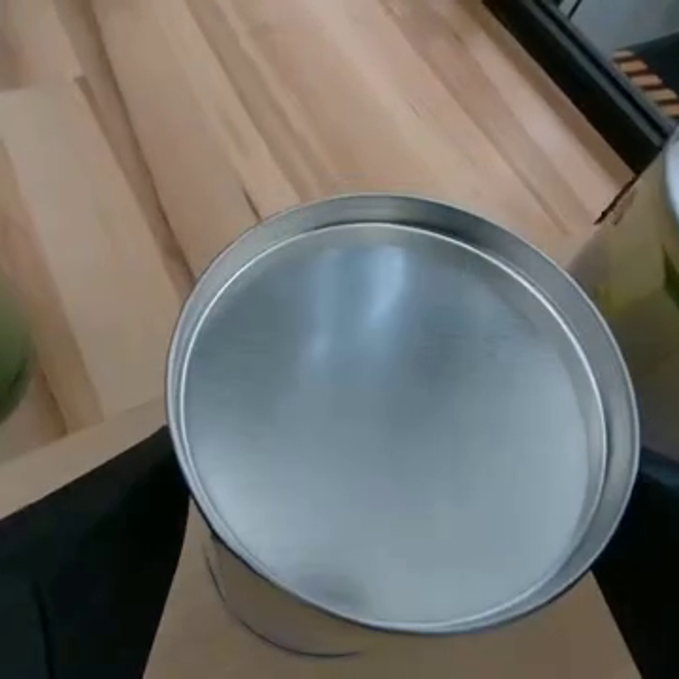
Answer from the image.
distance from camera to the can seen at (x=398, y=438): 8.7 centimetres
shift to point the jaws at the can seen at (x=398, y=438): 0.0 centimetres right and 1.2 centimetres up
